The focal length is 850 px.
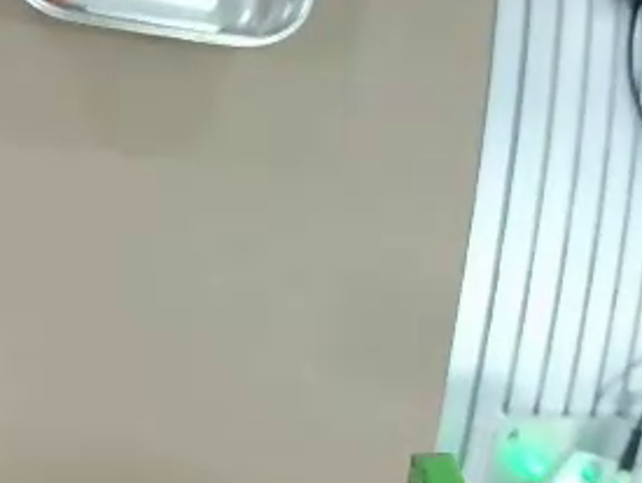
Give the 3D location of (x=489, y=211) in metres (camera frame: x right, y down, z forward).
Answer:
(0.123, -0.022, 0.613)

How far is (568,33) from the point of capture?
2.061ft

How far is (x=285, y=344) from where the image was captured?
1.325ft

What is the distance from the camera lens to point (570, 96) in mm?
633

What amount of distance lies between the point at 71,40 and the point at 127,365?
149 millimetres

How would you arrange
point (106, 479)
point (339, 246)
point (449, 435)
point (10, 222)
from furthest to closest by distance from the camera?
point (449, 435)
point (339, 246)
point (106, 479)
point (10, 222)

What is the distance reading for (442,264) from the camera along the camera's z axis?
0.431m

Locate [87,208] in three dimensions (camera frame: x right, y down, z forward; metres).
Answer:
(-0.102, -0.015, 0.364)

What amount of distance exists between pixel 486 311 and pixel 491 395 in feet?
0.211

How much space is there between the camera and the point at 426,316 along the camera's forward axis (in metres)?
0.430

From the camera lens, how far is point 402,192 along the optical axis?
0.419 meters

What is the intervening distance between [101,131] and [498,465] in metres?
0.422

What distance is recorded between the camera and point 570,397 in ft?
2.158

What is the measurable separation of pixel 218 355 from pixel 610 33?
17.16 inches

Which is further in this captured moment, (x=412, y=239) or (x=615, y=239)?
(x=615, y=239)

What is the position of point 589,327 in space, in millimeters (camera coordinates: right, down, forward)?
(217, 67, 657)

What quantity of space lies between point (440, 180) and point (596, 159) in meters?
0.273

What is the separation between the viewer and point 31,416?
1.190 ft

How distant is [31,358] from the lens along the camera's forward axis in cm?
36.0

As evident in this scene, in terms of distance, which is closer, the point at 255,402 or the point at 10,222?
the point at 10,222

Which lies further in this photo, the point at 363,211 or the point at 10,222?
the point at 363,211

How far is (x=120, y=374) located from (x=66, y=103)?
125mm

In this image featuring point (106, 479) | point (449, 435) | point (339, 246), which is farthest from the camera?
point (449, 435)
